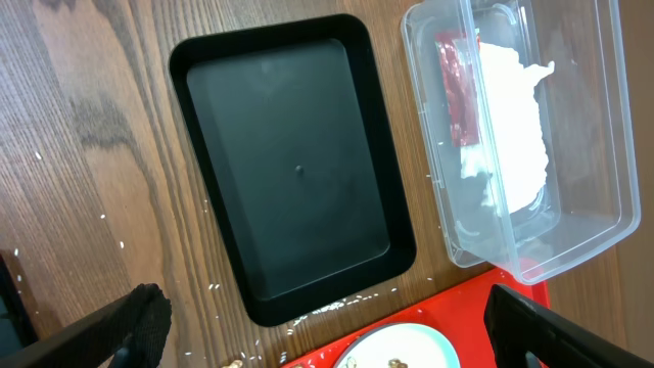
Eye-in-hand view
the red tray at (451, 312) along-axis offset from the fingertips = 24.0 cm
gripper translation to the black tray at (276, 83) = left: 5.2 cm; up: 1.6 cm; forward: 27.8 cm
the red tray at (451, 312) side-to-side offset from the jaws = right: 16.0 cm
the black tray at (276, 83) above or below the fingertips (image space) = above
